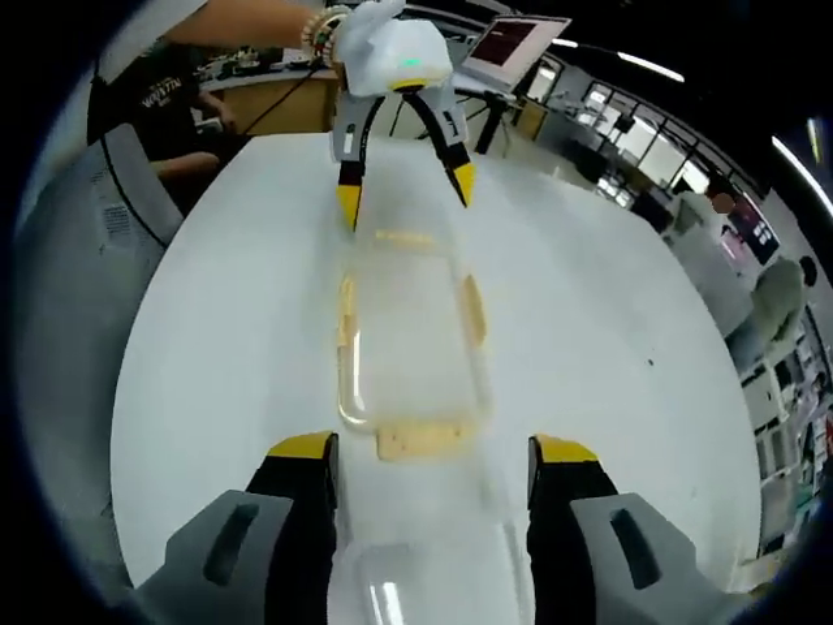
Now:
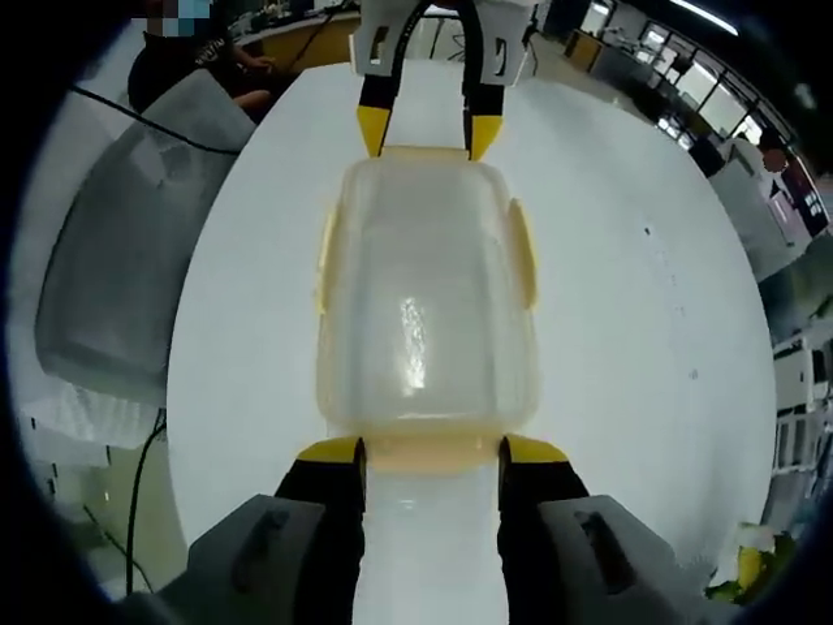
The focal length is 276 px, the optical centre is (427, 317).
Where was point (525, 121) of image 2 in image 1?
[519, 237]
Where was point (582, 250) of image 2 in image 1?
[601, 429]
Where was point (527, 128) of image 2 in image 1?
[524, 248]
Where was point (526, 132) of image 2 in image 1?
[524, 255]
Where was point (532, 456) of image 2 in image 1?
on the gripper
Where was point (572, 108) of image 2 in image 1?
[557, 205]
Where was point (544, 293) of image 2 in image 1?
hidden
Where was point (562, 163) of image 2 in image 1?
[569, 300]
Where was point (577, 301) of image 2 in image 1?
hidden
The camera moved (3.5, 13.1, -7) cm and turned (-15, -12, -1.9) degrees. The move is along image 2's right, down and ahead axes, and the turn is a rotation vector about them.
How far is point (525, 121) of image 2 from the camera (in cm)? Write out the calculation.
Match in image 1: (519, 237)
Lens distortion: too large to triangulate
Depth ~ 33.9 cm
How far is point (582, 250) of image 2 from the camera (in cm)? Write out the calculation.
Match in image 1: (601, 429)
Lens distortion: too large to triangulate
Depth ~ 25.8 cm
